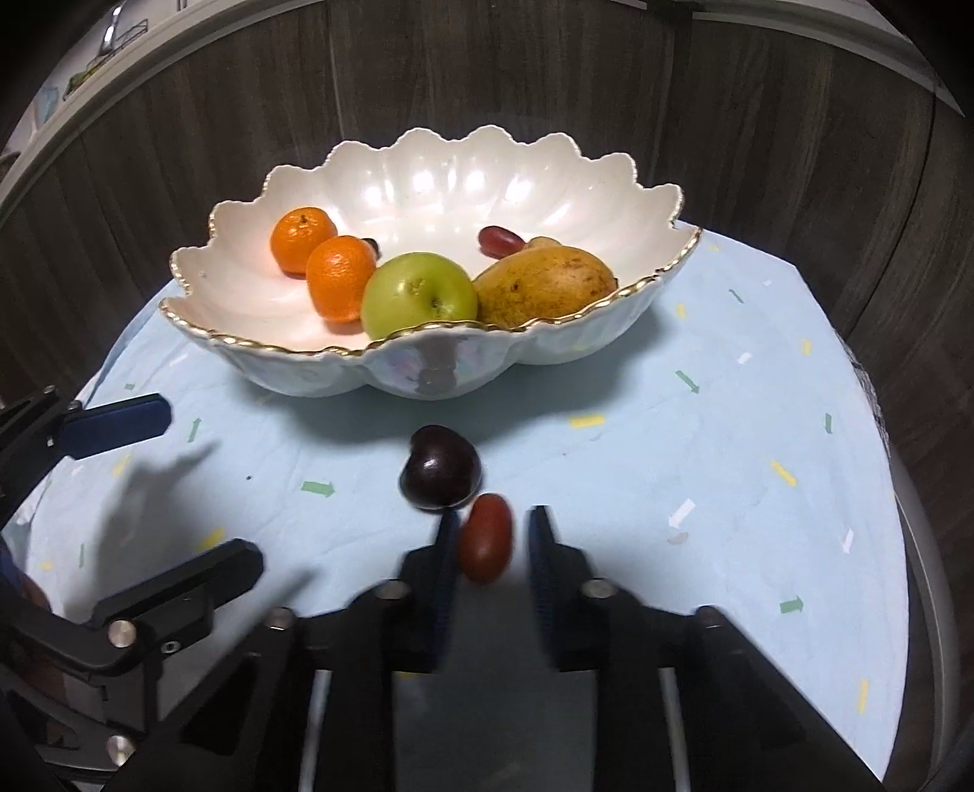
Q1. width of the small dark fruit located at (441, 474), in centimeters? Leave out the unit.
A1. 2.5

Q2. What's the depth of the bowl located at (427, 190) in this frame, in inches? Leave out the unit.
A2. 10.0

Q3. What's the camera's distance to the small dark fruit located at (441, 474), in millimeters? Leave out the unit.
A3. 117

